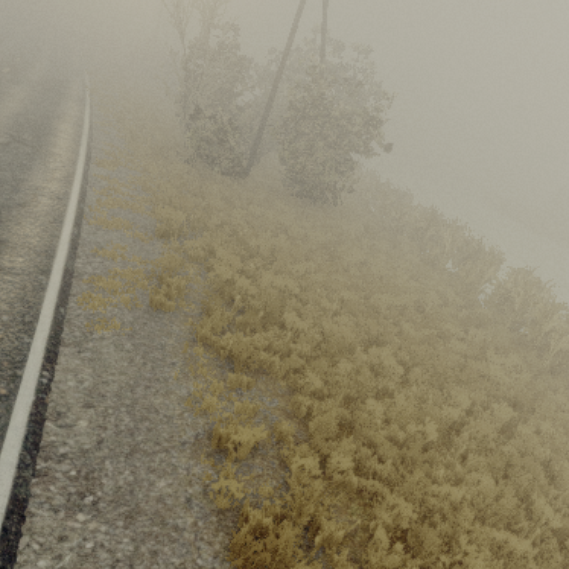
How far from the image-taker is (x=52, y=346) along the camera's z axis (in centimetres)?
791

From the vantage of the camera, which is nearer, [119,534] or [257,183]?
[119,534]

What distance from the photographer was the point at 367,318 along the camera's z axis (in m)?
12.3

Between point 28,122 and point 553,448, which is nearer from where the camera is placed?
point 553,448

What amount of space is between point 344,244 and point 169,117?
19353mm

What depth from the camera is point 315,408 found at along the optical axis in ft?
25.5

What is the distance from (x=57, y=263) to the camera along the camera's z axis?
10378mm

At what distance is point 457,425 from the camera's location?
9441mm

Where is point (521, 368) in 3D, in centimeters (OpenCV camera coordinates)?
(650, 229, 1238)

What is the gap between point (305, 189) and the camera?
900 inches

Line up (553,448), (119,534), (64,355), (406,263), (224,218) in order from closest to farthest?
(119,534)
(64,355)
(553,448)
(224,218)
(406,263)

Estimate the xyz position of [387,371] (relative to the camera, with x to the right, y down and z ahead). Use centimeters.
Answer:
(221, 187, 1004)

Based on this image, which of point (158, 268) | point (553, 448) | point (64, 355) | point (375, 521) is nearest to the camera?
point (375, 521)

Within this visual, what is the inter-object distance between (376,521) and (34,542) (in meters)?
3.90

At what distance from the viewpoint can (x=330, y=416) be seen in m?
7.94

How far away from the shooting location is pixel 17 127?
1885 centimetres

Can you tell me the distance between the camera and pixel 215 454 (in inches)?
264

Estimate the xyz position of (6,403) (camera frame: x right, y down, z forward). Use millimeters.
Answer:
(-3339, 1506, 6431)

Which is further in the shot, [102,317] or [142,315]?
[142,315]
